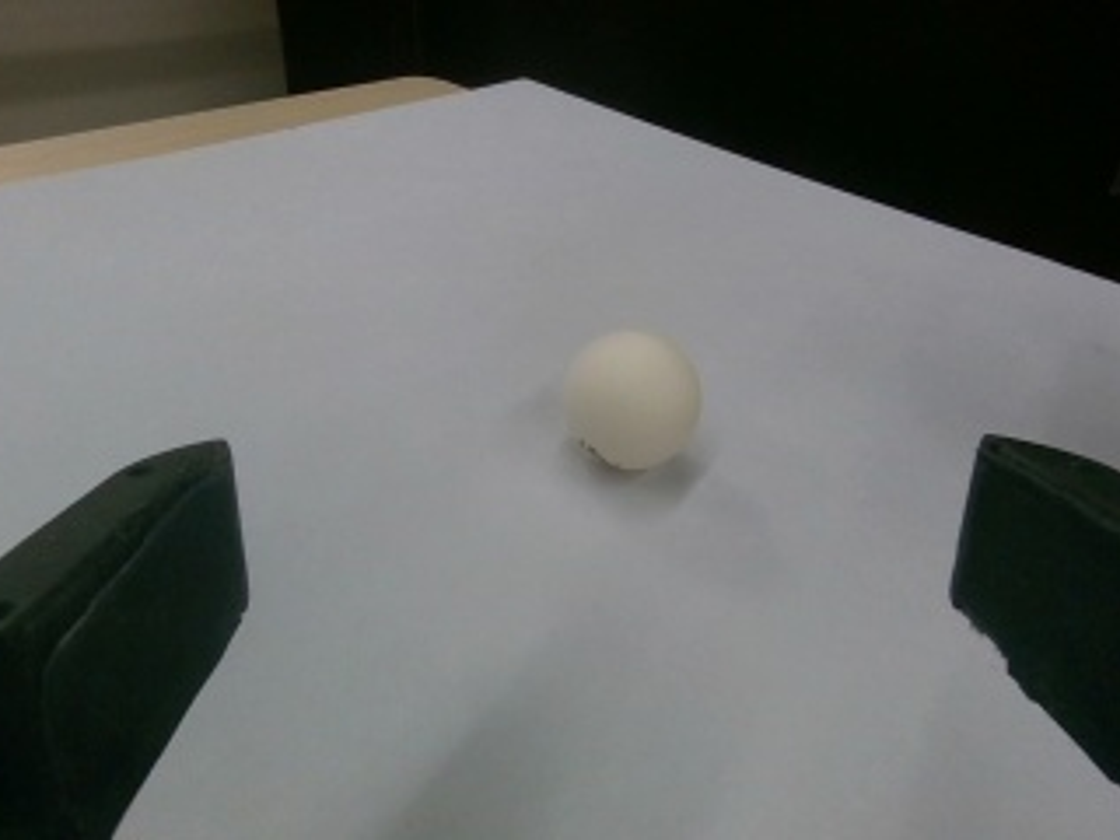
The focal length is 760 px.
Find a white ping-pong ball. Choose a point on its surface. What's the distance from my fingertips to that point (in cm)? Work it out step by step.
Where the fingertips would meet: at (586, 470), depth ≈ 11.4 cm
White ping-pong ball: at (631, 393), depth ≈ 20.3 cm
Forward = object depth - fingertip depth = 20.3 - 11.4 = 8.9 cm
Right of the fingertips ≈ 2.0 cm
Down from the fingertips ≈ -1.5 cm
Distance = sqrt(forward^2 + right^2 + down^2) = sqrt(8.9^2 + 2.0^2 + (-1.5)^2) = 9.2 cm
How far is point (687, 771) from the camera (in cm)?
15.7
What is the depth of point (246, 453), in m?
0.215
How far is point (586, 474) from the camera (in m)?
0.224
